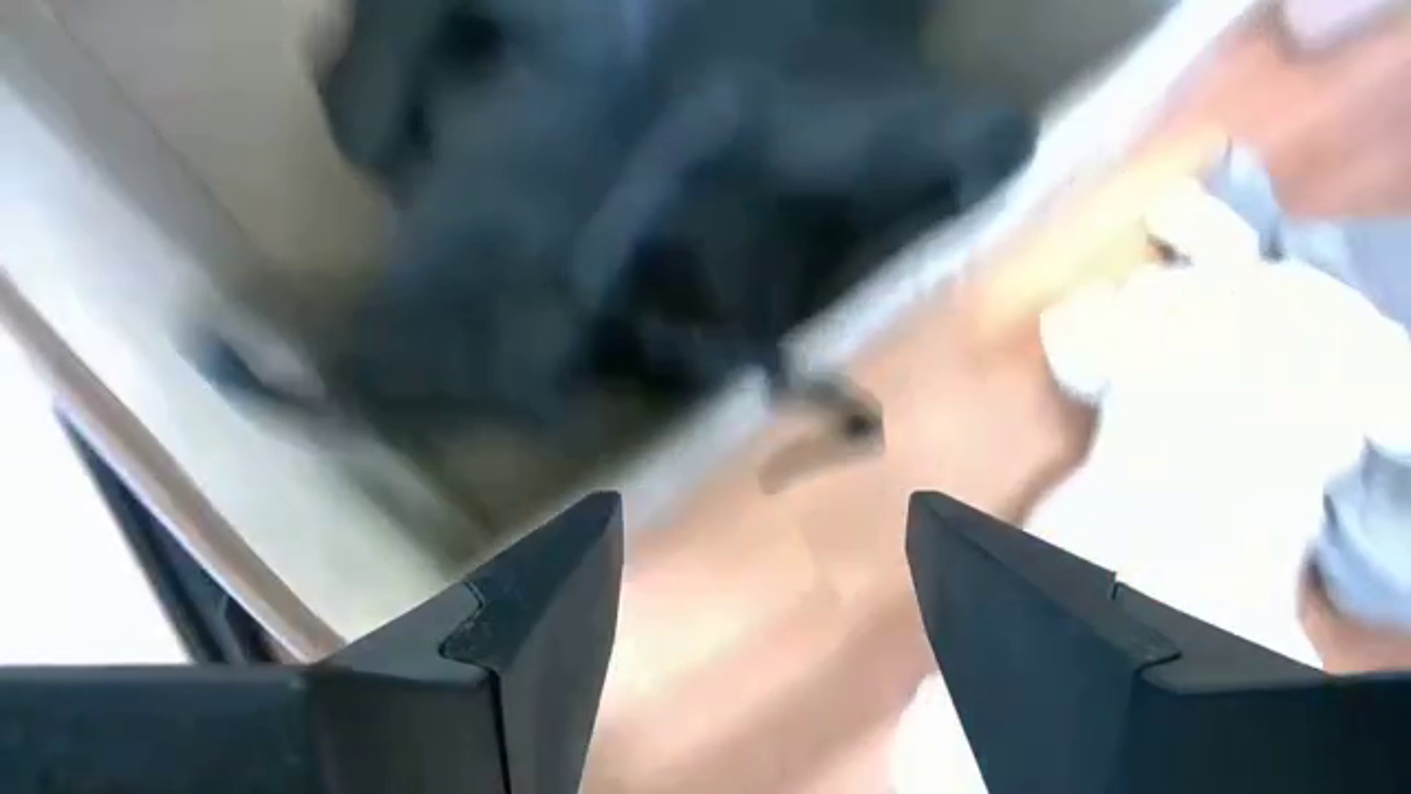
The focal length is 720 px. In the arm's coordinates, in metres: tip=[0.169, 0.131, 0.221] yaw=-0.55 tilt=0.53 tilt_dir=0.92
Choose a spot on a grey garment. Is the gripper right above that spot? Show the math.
Grey garment: pixel (1354, 250)
Going straight down, the gripper lands at: (704, 534)
Gap right in the picture ≈ 0.354 m
Gap up in the picture ≈ 0.149 m
Picture right, in the arm's axes = (cos(yaw), sin(yaw)) = (cos(-0.55), sin(-0.55)) = (0.853, -0.523)
Picture up, in the arm's axes = (-sin(yaw), cos(yaw)) = (0.523, 0.853)
Move = gap right × picture right + gap up × picture up = 0.354 × (0.853, -0.523) + 0.149 × (0.523, 0.853) = (0.380, -0.058) m
New position = tip + move = (0.169, 0.131) + (0.380, -0.058) = (0.549, 0.073) m
Distance to move = √(0.380² + (-0.058)²) = 0.384 m
Lined up (within 0.02 m)? 0.384 ≥ 0.02, so no
